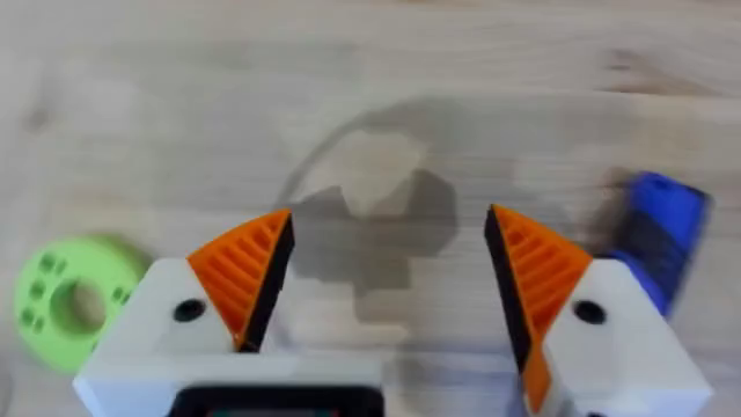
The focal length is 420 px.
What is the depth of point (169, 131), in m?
0.28
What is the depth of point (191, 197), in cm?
28.8
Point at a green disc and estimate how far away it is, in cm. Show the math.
Position in the image: (83, 272)
Edge pixels: (31, 347), (107, 238)
Size in the image = √((107 - 31)² + (347 - 238)²) = 133 px
Actual size ≈ 8.7 cm
Depth = focal length × actual size / size in the image = 420 × 8.7 / 133 = 27.5 cm
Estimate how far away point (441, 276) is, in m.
0.29
